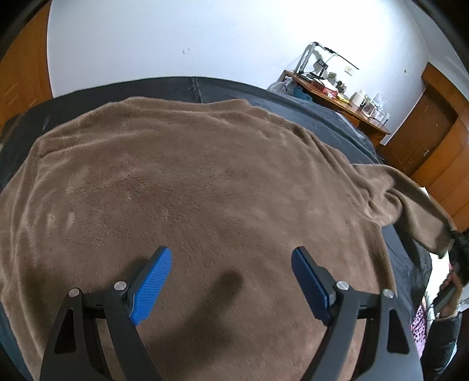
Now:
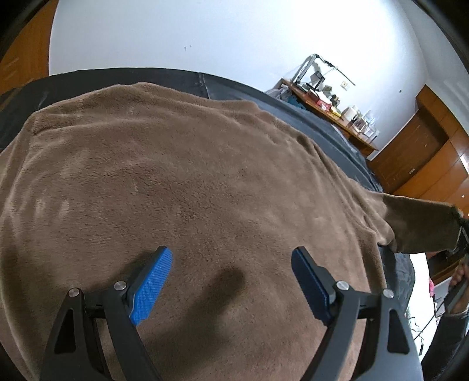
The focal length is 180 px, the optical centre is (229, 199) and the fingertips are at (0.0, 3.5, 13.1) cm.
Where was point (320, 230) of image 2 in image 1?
[315, 223]
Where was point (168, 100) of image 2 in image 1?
[157, 111]
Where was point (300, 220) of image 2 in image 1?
[292, 214]
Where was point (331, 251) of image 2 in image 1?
[326, 244]
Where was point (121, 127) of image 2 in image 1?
[115, 142]
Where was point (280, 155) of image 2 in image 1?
[271, 149]
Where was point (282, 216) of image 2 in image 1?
[271, 211]
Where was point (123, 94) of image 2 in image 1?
[115, 111]
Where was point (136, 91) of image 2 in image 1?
[127, 106]
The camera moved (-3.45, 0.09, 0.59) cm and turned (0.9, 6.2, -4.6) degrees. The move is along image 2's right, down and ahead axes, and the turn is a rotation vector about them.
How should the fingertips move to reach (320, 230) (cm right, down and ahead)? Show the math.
Same point in image 1: (315, 223)
Lens distortion: too large to triangulate
Estimated depth ≈ 20.4 cm
Right of the camera ≈ 11.5 cm
Down from the camera ≈ 4.0 cm
Offset = (right, down, depth) − fingertips = (11.5, 4.0, 20.4) − (0.0, 3.5, 13.1) = (11.5, 0.5, 7.3) cm
Between the fingers? no
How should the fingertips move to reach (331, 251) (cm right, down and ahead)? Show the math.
Same point in image 1: (326, 244)
Lens distortion: too large to triangulate
Estimated depth ≈ 19.2 cm
Right of the camera ≈ 12.7 cm
Down from the camera ≈ 6.6 cm
Offset = (right, down, depth) − fingertips = (12.7, 6.6, 19.2) − (0.0, 3.5, 13.1) = (12.7, 3.1, 6.1) cm
Between the fingers? no
